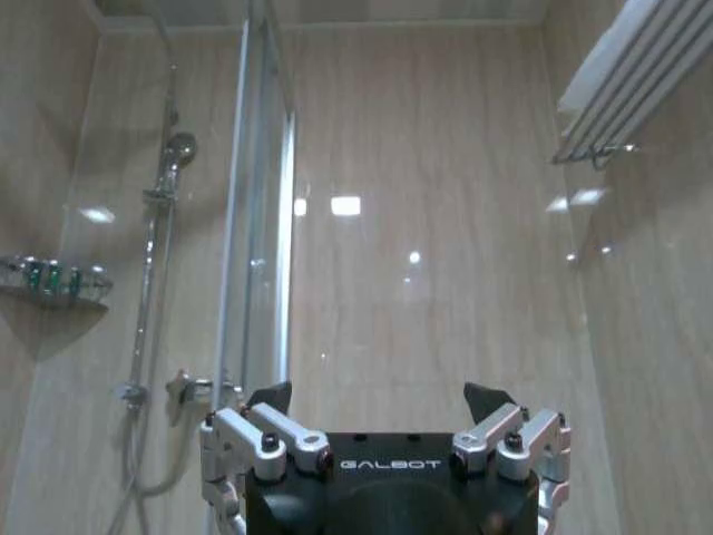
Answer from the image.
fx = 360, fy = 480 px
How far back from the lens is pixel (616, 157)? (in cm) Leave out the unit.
113.3

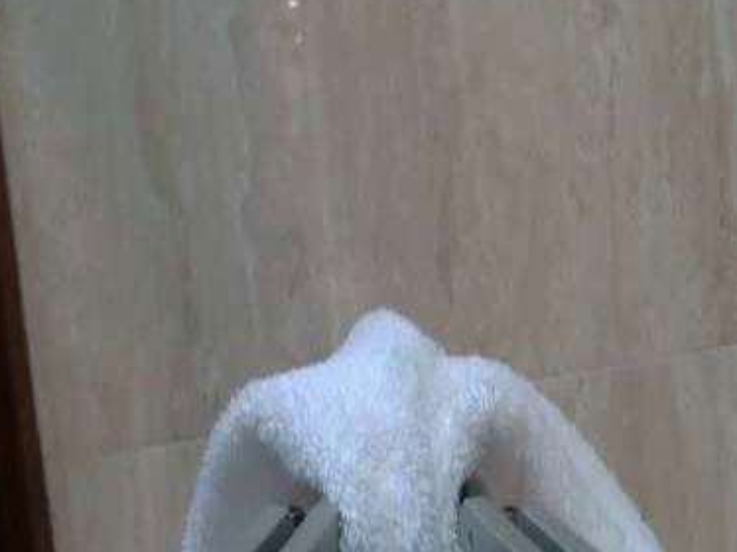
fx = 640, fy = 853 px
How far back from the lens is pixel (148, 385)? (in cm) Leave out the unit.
36.9

